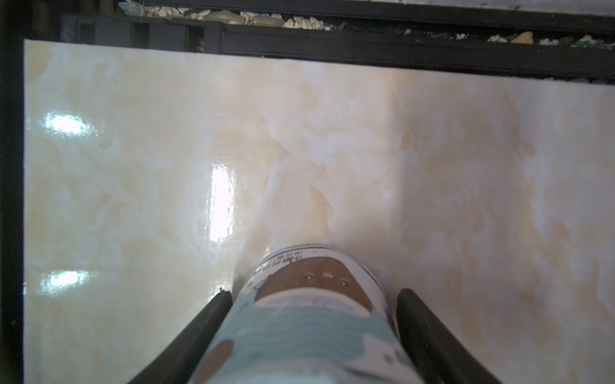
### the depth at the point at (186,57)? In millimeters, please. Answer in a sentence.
The z-distance from the camera to the point at (186,57) is 97 mm.

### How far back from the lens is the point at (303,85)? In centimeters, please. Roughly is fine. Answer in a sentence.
Relative to the camera, the point at (303,85) sits at a depth of 10 cm.

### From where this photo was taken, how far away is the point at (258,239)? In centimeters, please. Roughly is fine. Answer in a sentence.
The camera sees the point at (258,239) at a depth of 10 cm.

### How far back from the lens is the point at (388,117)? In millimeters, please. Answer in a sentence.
Seen from the camera, the point at (388,117) lies at a depth of 97 mm.

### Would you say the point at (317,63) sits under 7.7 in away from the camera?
Yep

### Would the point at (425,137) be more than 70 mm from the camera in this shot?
Yep

